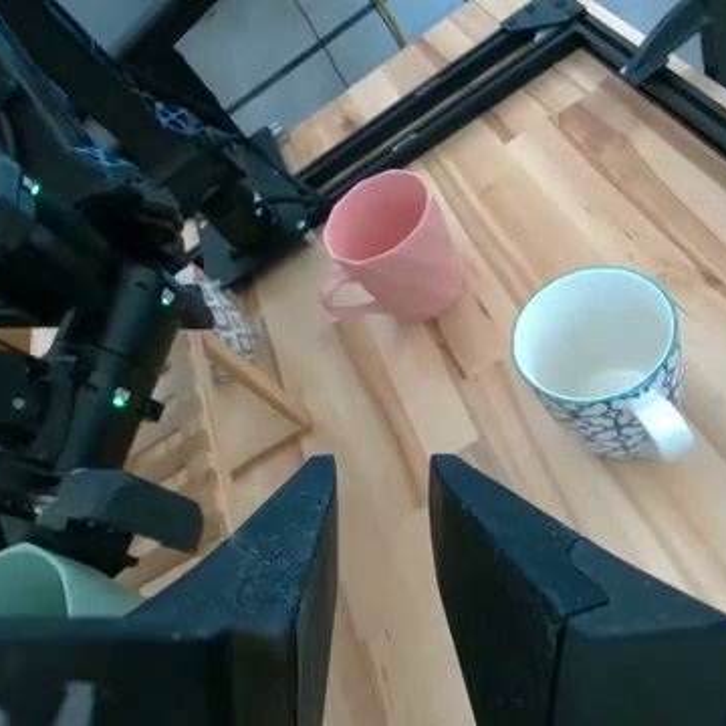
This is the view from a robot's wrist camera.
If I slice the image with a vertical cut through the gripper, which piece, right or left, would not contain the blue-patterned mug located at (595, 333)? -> left
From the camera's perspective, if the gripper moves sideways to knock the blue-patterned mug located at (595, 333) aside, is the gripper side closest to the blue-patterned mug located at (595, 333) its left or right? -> right
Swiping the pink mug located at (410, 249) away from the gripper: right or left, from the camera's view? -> right
